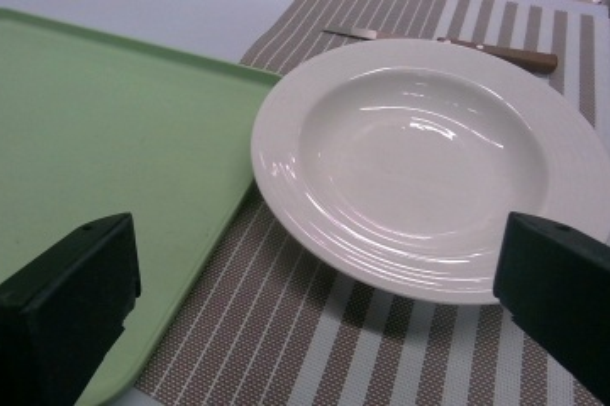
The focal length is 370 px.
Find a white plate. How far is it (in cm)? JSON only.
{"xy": [417, 139], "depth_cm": 26.5}
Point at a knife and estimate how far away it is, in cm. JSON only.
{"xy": [539, 63], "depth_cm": 30.5}
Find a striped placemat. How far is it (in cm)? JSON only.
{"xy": [287, 335], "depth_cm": 20.0}
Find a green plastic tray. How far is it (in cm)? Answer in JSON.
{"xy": [87, 122], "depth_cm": 29.8}
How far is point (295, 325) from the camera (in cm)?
20.3
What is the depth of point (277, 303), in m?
0.210
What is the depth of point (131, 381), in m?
0.185
